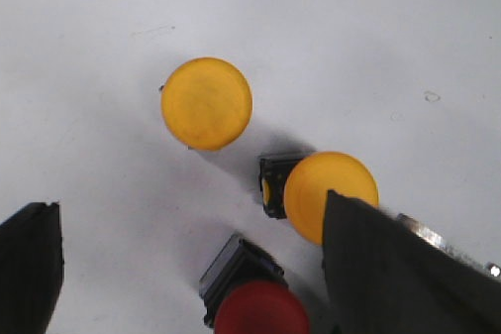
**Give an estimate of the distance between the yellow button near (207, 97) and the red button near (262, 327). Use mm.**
~95 millimetres.

